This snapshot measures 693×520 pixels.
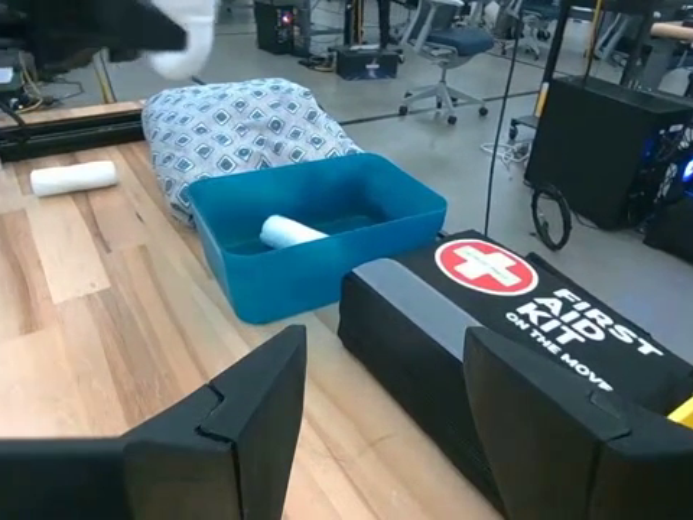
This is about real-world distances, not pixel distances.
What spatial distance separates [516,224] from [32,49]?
2.18 metres

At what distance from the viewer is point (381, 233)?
0.35 metres

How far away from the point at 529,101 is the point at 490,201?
5.632ft

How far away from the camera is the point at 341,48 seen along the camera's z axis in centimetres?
394.8

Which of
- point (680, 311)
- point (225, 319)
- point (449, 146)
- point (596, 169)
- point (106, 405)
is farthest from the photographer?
point (449, 146)

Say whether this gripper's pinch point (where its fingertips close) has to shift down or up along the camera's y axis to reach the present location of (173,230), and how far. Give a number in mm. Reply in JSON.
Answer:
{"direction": "up", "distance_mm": 47}

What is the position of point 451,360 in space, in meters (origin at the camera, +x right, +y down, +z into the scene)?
(0.055, 0.052, 0.244)

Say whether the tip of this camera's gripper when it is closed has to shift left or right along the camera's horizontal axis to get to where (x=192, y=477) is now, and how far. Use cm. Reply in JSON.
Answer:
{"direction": "left", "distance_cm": 2.7}

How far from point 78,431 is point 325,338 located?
0.526 ft

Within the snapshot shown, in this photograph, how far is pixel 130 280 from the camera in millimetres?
380

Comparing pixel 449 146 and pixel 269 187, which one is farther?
pixel 449 146

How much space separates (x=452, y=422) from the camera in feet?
0.82

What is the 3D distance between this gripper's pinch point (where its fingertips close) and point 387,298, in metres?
0.17

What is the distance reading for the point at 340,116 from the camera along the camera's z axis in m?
3.36

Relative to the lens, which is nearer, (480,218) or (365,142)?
(480,218)

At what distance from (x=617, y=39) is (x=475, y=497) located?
3.49m

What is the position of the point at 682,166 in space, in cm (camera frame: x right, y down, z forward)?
(141.6, -39.3, 195.8)

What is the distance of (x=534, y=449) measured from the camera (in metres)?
0.07

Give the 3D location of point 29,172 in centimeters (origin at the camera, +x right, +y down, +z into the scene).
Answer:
(-35.8, -9.9, 53.1)

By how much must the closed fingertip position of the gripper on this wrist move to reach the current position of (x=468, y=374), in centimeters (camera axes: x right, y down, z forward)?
(1.5, 0.6, -0.8)

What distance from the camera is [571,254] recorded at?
2.01m

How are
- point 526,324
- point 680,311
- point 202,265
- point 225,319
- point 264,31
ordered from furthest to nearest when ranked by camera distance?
point 264,31 > point 680,311 > point 202,265 > point 225,319 > point 526,324

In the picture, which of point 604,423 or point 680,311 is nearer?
point 604,423

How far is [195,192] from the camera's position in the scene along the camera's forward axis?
1.260 feet

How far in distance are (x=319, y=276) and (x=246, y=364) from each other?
257mm

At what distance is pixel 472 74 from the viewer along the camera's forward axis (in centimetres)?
423.8
